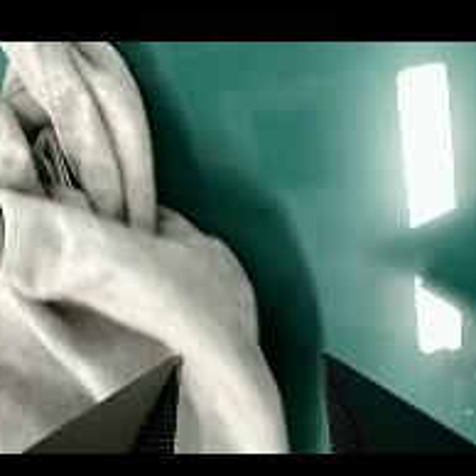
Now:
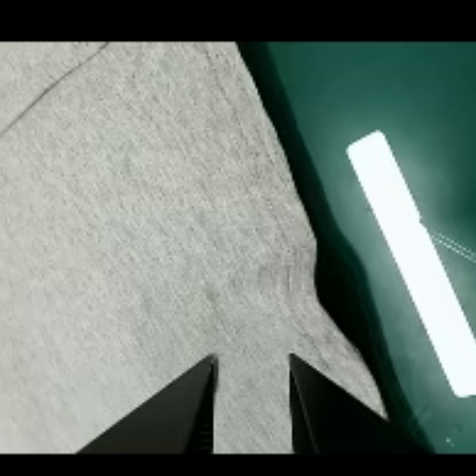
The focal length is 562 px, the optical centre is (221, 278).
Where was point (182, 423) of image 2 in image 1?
on the gripper
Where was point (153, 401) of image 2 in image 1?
on the gripper
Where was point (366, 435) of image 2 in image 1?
on the gripper
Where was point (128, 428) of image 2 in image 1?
on the gripper
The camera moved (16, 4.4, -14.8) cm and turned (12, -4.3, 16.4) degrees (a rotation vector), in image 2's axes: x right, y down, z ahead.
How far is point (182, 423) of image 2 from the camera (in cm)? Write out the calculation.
In image 1: it moves with the camera, so can't triangulate
Depth by eye ≈ 12.3 cm
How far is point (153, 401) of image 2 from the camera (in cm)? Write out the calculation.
In image 1: it moves with the camera, so can't triangulate
Depth by eye ≈ 13.2 cm
